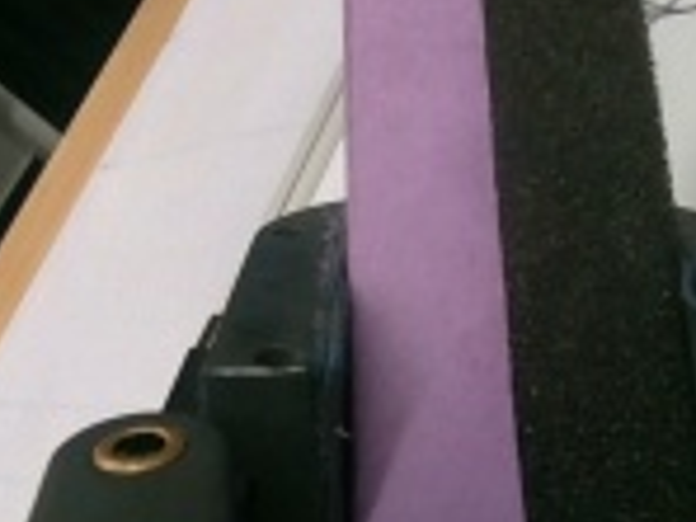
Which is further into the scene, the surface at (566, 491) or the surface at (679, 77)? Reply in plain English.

Looks like the surface at (679, 77).

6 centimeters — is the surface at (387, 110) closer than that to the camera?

no

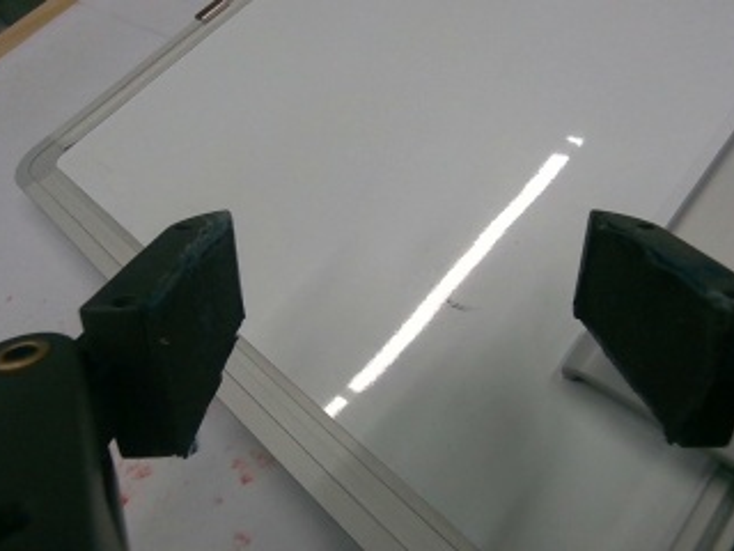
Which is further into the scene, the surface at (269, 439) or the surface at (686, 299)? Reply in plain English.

Looks like the surface at (269, 439).

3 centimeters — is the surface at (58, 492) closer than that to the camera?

no

